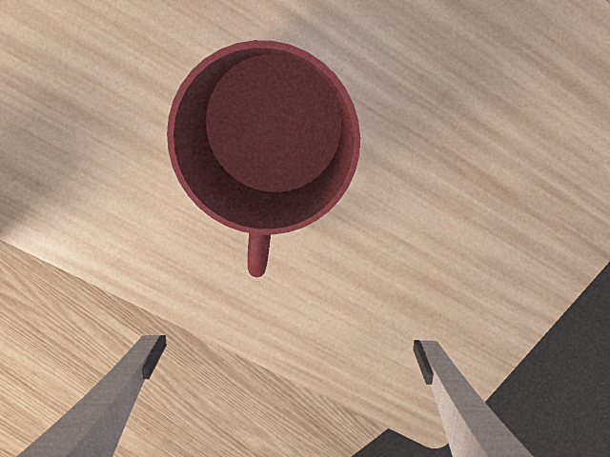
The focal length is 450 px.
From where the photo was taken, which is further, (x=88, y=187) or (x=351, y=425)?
(x=351, y=425)

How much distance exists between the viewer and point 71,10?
255 mm

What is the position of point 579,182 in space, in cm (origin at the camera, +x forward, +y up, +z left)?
(28.9, 3.0, -17.8)

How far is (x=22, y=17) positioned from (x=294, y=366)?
0.931 feet

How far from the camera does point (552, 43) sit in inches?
10.29

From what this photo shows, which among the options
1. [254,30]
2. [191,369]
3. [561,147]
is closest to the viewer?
[254,30]

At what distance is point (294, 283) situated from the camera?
12.30 inches

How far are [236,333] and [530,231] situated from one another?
0.22 metres

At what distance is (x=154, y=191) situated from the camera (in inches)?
11.43

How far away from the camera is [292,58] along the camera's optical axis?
260 millimetres

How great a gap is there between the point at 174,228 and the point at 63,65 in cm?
11.7

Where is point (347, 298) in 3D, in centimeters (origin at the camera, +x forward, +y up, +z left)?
(31.6, -5.0, -3.0)

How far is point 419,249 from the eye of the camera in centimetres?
30.4

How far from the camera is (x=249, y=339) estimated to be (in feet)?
1.07

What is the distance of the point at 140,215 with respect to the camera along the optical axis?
11.64 inches

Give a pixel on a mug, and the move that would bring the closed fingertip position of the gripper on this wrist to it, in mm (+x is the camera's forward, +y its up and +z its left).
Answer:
(263,140), offset (108, 97, 20)

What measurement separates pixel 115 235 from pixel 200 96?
4.77 inches

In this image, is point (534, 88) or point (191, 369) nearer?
point (534, 88)
